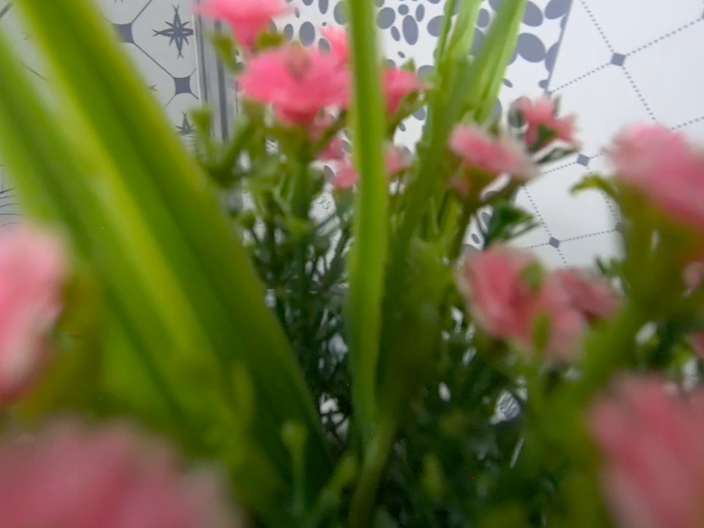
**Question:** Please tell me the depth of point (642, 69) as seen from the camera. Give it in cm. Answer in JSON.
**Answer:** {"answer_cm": 22.6}

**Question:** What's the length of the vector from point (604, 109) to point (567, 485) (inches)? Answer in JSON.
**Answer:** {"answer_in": 9.4}

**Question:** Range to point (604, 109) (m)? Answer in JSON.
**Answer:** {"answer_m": 0.247}

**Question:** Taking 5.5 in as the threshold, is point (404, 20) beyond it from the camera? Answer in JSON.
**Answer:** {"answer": true}

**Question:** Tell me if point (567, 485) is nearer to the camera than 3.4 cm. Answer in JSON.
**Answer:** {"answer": false}

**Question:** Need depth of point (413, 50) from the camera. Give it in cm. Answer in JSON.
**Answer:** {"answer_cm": 33.3}

